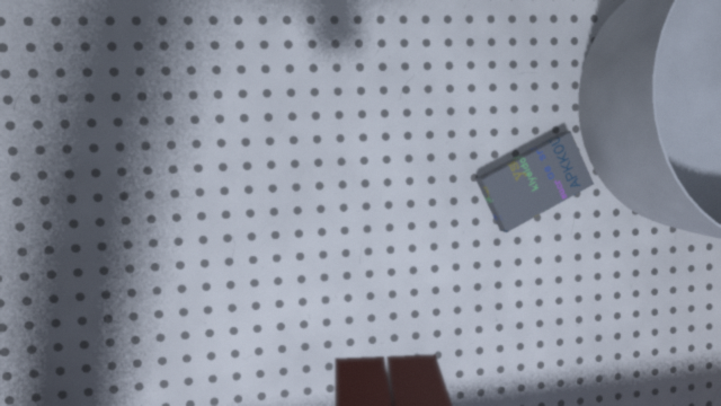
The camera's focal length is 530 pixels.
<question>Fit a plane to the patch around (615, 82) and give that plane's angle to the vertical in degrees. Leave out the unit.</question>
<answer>2</answer>
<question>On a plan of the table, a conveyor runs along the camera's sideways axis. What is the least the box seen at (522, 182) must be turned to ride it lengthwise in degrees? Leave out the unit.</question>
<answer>27</answer>
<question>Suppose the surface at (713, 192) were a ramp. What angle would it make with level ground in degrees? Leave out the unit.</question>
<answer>0</answer>
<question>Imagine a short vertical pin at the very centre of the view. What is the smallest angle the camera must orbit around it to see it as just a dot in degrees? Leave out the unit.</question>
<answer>10</answer>
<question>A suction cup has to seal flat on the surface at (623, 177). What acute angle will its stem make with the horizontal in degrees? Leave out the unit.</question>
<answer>3</answer>
